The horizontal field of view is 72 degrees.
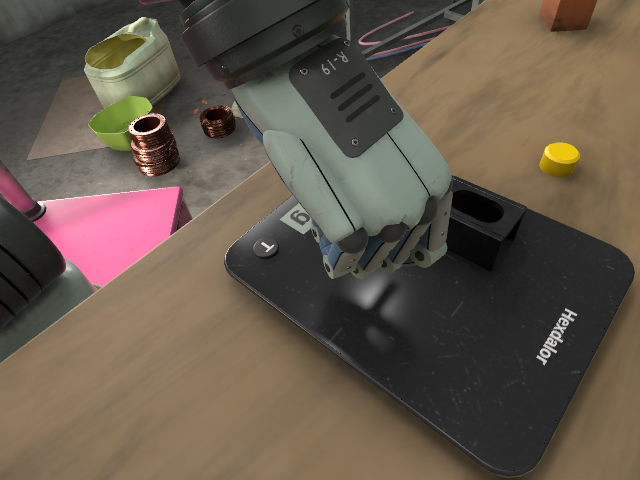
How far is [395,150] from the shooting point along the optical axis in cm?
17.1

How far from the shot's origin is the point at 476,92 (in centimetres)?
43.5

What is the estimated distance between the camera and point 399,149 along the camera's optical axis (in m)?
0.172

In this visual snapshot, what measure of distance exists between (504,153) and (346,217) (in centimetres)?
26.4

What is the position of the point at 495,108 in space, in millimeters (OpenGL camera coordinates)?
(166, 125, -415)

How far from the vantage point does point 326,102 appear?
0.524ft

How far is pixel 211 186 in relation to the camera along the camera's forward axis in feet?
5.712

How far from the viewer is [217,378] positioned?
0.263m

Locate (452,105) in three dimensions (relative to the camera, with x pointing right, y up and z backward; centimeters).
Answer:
(12.8, 13.0, -42.4)

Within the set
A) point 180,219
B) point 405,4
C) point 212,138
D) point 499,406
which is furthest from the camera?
point 405,4

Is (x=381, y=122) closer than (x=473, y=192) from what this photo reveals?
Yes

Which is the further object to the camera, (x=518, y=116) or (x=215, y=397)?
(x=518, y=116)

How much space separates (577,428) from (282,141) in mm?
211

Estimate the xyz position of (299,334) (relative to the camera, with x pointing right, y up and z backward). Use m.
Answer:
(-0.013, -0.060, -0.278)

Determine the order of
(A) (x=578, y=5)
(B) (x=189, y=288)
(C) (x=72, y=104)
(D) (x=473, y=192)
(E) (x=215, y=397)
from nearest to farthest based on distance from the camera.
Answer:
1. (E) (x=215, y=397)
2. (D) (x=473, y=192)
3. (B) (x=189, y=288)
4. (A) (x=578, y=5)
5. (C) (x=72, y=104)

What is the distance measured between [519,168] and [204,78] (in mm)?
2233

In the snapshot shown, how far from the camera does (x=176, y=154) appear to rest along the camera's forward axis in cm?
182.5

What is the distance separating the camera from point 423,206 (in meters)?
0.174

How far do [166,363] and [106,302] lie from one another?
0.072 meters

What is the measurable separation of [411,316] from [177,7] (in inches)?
129.76

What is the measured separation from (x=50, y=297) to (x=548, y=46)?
62.2cm

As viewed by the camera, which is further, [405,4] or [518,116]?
[405,4]

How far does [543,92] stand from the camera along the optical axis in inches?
16.77
